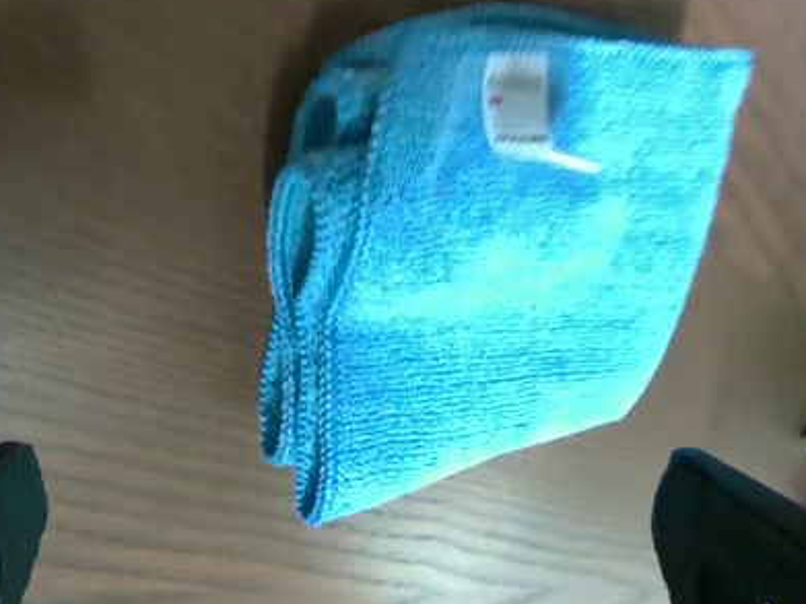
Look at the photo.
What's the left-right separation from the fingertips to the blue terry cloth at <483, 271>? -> It comes to 36 mm to the right.
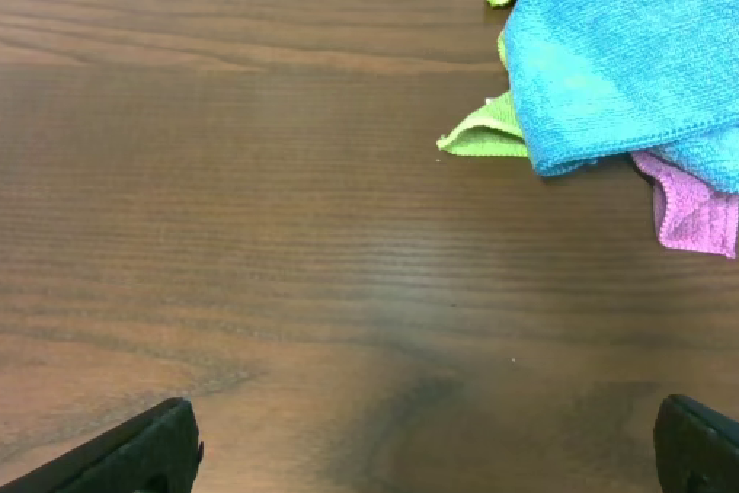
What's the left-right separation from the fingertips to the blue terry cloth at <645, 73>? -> It comes to 100 mm to the right.
